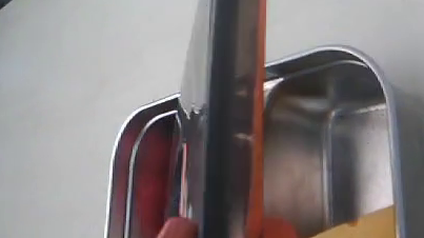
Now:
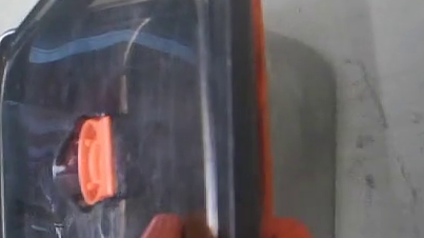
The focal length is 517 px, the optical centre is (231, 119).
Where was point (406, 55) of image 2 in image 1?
out of view
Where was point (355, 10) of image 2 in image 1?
out of view
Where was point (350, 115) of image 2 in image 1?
out of view
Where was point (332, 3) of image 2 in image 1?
out of view
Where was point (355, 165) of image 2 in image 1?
out of view
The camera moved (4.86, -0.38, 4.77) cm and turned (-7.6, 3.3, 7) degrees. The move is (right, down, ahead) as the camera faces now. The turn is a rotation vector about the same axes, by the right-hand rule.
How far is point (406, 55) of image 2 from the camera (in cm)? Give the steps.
Match in image 1: out of view, so can't triangulate
Depth by eye ≈ 17.9 cm
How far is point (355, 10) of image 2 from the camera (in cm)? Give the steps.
Match in image 1: out of view, so can't triangulate
Depth by eye ≈ 19.3 cm
